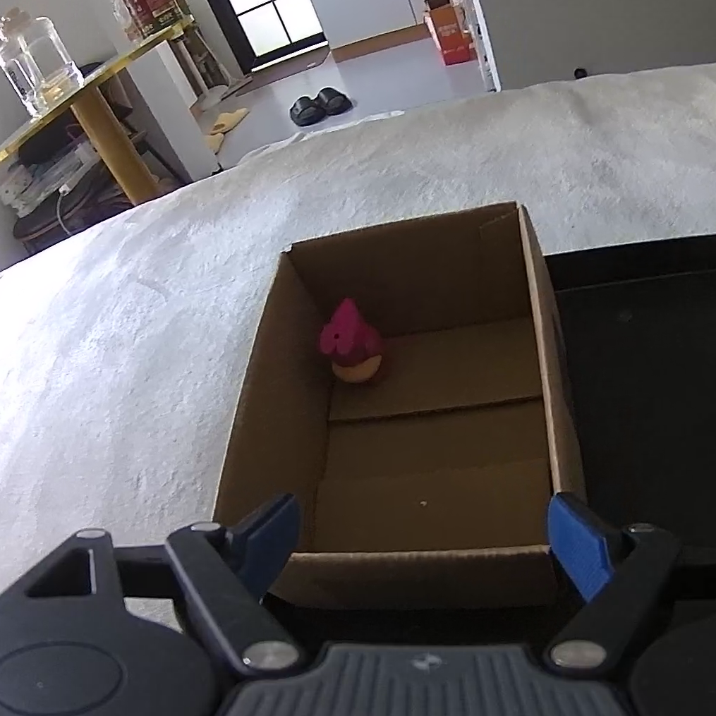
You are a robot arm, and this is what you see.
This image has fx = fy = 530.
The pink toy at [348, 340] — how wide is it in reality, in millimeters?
33 mm
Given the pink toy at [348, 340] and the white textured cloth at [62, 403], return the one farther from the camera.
the white textured cloth
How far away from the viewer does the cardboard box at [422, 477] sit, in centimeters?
29.7 cm
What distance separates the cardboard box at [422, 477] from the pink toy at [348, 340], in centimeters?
8.9 cm
